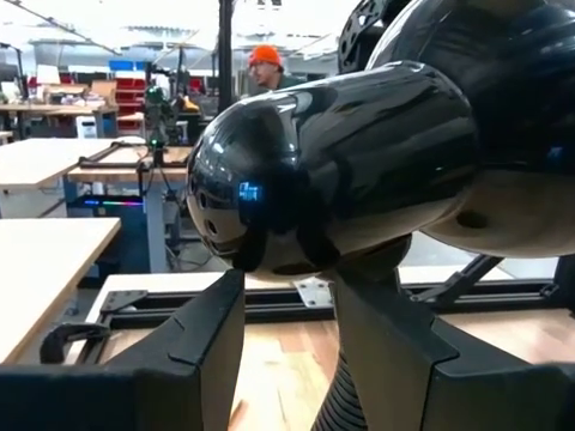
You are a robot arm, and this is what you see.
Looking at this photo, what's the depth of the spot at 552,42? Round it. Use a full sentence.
From the lens, the spot at 552,42 is about 12 centimeters away.
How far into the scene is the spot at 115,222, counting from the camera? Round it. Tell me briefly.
The camera depth at the spot at 115,222 is 103 centimeters.
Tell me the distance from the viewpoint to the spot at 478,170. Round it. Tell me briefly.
The depth of the spot at 478,170 is 13 centimeters.
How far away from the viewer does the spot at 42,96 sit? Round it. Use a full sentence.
The camera is separated from the spot at 42,96 by 379 centimeters.
